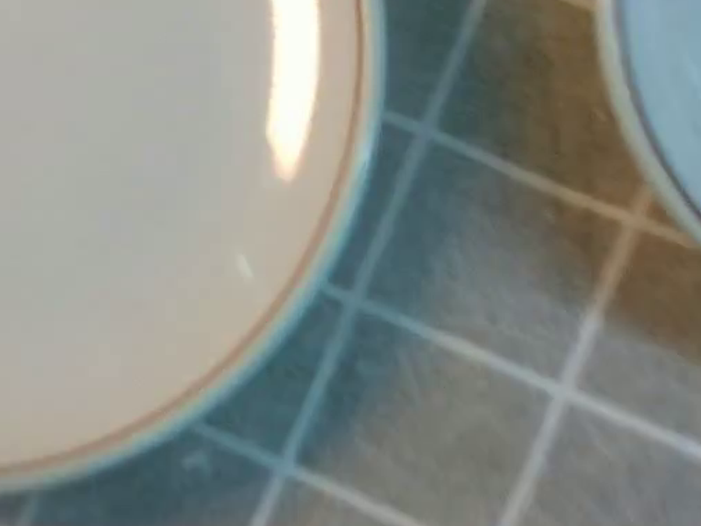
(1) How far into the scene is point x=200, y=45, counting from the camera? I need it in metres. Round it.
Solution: 0.27 metres.
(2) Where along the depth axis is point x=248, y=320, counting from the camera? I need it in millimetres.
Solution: 258 millimetres.
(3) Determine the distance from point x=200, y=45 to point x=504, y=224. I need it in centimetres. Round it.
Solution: 8 centimetres.
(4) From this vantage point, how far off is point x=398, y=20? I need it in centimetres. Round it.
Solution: 28 centimetres.
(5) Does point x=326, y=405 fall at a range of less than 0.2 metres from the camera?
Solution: No.
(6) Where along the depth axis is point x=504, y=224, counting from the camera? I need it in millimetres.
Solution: 277 millimetres.
